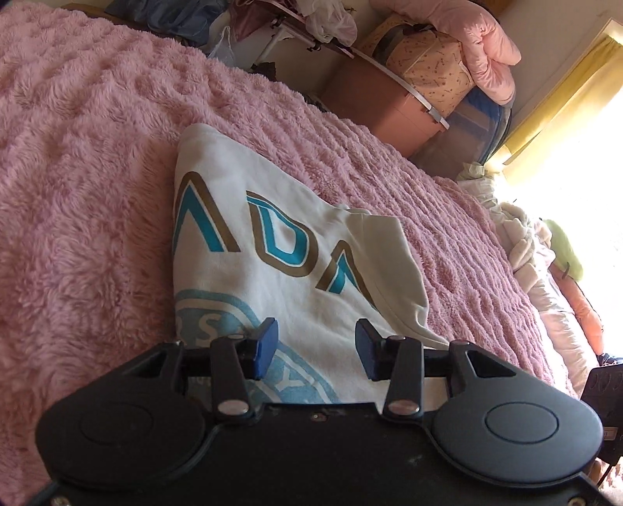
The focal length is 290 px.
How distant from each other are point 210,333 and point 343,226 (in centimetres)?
19.1

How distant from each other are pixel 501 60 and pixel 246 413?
156.9cm

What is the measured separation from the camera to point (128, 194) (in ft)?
0.587

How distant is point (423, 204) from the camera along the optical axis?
69.7cm

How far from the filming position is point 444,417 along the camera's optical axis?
5.3cm

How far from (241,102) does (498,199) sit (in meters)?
1.289

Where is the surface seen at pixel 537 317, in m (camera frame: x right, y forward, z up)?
(0.804, 0.839, -0.238)

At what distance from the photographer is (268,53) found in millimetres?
1087

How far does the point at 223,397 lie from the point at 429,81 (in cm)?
132.7

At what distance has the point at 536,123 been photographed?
1065 millimetres

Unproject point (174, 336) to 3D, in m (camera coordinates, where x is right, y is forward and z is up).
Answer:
(-0.083, 0.144, -0.047)

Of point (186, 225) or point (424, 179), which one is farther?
point (424, 179)

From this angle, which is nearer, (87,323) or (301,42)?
(87,323)

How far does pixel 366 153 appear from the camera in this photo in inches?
26.76

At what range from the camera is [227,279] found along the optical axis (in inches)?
6.03

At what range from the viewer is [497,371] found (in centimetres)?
7.2

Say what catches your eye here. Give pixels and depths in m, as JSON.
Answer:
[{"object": "fluffy pink blanket", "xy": [78, 202], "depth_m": 0.143}, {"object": "patterned bag", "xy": [435, 65], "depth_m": 0.973}, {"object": "brown storage box", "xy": [373, 104], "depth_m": 1.176}, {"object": "white shirt", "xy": [249, 288], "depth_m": 0.156}]

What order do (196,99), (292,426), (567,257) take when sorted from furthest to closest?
(567,257) → (196,99) → (292,426)
